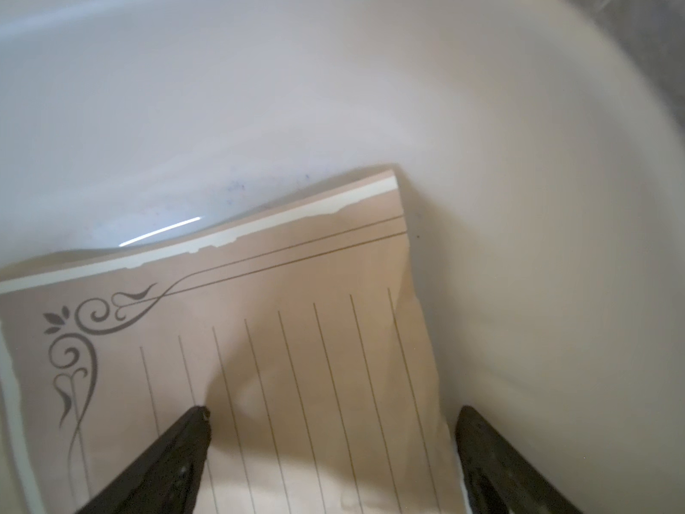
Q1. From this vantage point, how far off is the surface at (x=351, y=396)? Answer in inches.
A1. Approximately 4.0 inches.

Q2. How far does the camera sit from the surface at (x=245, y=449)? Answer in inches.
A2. Approximately 3.9 inches.

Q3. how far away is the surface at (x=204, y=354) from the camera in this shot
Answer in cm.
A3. Approximately 9.9 centimeters.

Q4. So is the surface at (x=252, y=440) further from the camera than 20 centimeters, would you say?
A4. No.

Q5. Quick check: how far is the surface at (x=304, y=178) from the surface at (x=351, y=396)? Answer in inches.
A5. Approximately 2.9 inches.

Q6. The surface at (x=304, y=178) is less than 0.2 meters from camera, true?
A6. Yes.

